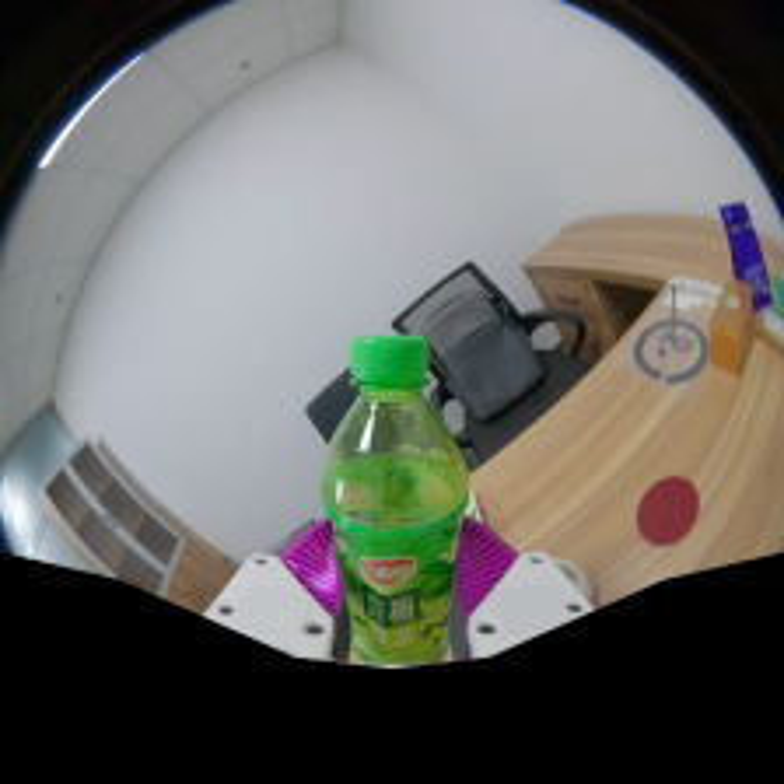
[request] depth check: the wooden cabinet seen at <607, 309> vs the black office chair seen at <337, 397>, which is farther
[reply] The black office chair.
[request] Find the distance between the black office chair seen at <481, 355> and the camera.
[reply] 1.004 meters.
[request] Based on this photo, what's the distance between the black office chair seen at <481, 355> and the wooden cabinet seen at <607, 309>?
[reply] 0.468 meters.
